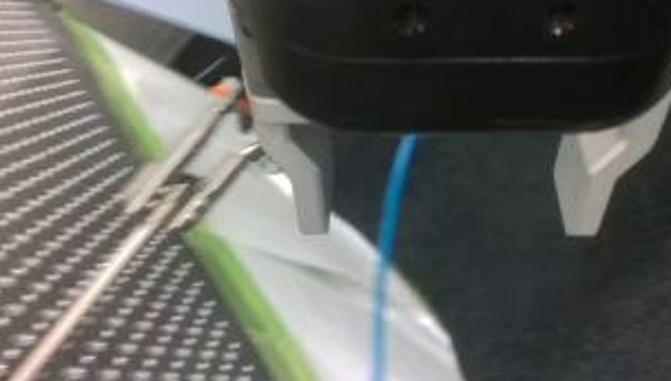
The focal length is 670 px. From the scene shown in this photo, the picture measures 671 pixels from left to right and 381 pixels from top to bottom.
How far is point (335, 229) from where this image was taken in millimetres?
912

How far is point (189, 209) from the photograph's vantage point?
0.908ft

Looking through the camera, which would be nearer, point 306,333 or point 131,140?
point 306,333

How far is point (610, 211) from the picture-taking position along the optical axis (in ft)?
2.32

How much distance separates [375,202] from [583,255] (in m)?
0.33

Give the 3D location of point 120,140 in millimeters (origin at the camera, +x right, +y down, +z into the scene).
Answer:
(-189, -44, 618)

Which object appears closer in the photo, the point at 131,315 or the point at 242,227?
the point at 131,315

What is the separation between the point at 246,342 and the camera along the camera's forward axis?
18.68 inches

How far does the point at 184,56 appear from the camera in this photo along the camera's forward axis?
1.49 meters

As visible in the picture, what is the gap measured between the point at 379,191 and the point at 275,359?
504 mm

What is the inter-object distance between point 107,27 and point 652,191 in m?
0.71

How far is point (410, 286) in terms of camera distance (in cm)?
91.0

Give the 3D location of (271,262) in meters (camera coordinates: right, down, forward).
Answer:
(-0.059, 0.066, 0.629)

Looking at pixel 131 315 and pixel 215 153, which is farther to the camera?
pixel 215 153

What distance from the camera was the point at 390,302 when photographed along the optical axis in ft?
2.65

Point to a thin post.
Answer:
(158,189)

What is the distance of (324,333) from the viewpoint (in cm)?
58.0

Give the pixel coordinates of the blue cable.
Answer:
(386,262)

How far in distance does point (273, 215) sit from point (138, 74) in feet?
0.80
